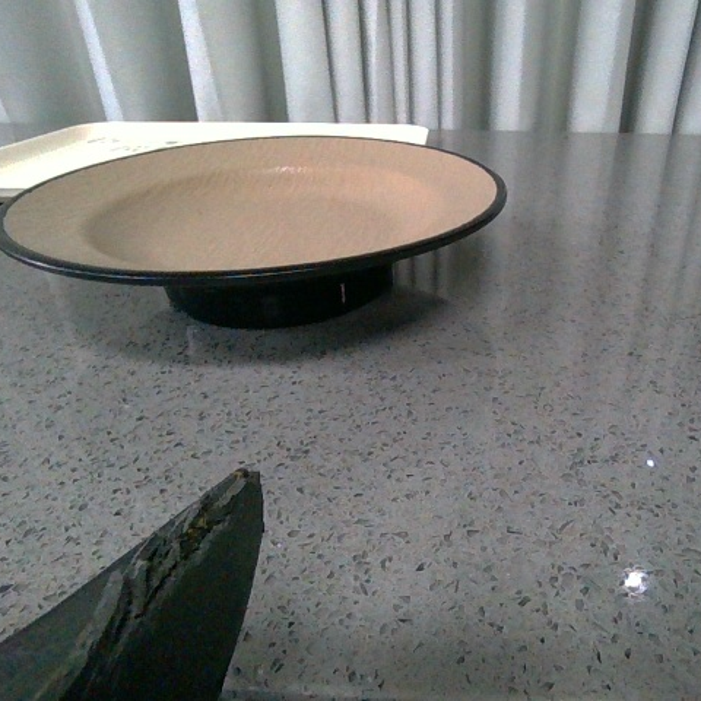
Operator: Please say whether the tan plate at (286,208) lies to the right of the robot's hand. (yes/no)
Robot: No.
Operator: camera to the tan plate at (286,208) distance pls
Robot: Roughly 338 mm.
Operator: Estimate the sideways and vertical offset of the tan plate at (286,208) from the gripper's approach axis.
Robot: 97 mm left, then 24 mm down.
